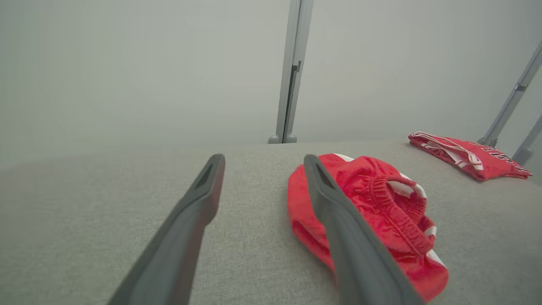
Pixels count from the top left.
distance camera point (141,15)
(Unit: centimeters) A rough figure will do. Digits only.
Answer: 50
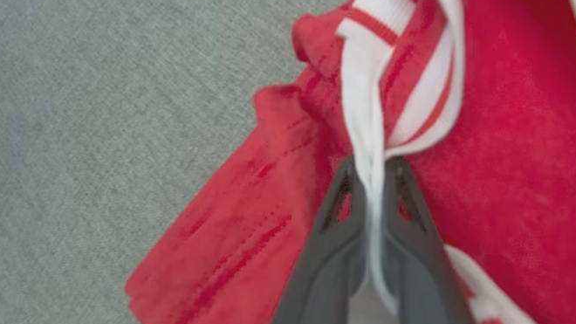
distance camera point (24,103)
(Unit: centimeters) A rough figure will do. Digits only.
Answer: 20
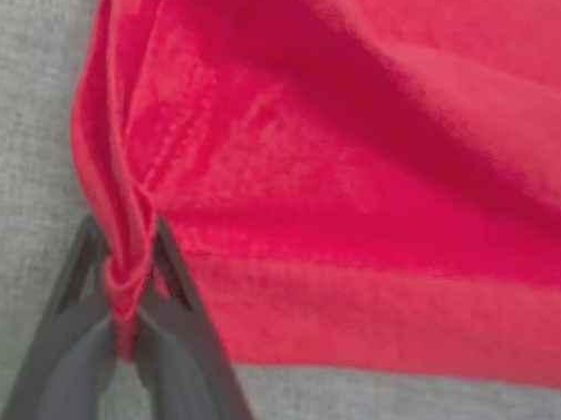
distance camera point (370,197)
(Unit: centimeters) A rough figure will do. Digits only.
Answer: 13
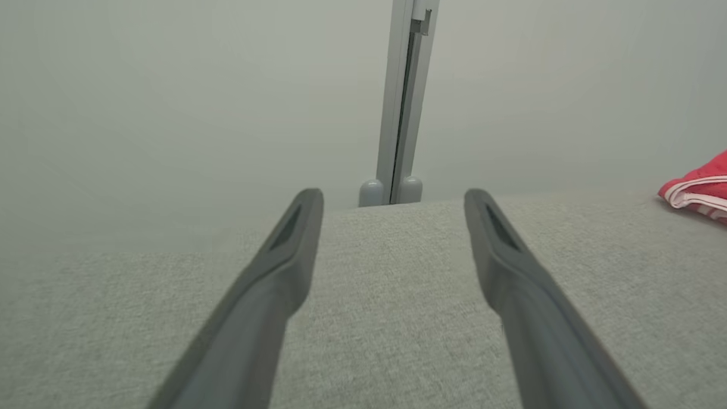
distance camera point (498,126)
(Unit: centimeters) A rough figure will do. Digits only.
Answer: 60
